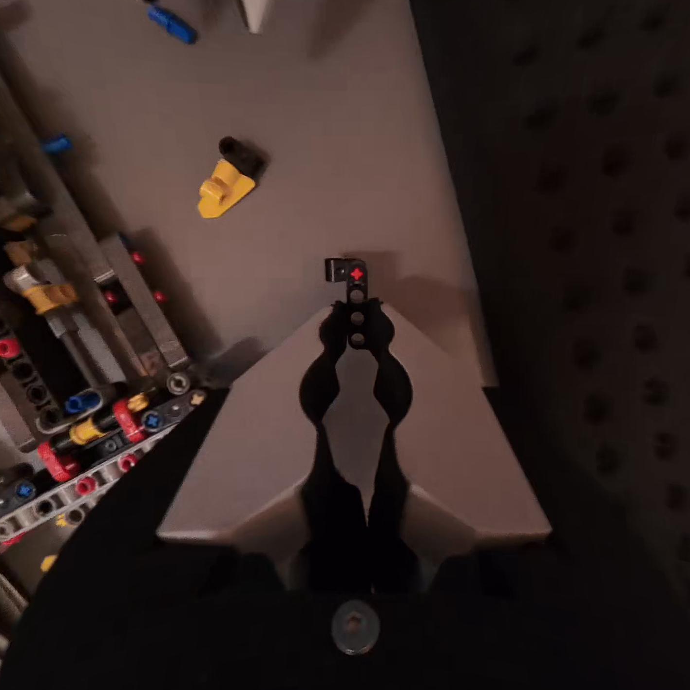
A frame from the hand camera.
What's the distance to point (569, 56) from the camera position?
13.3cm
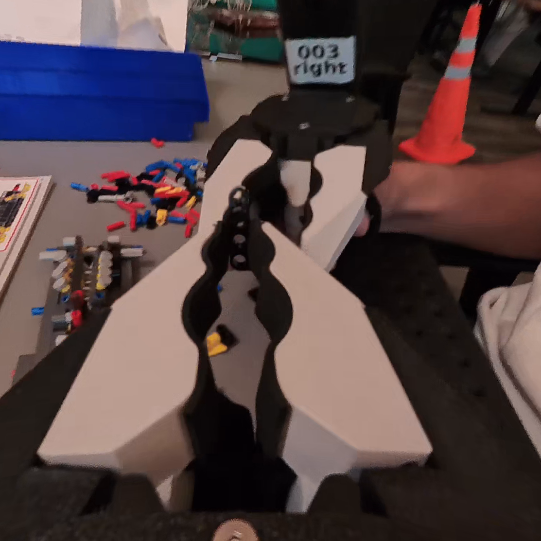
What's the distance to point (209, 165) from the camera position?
21.0cm
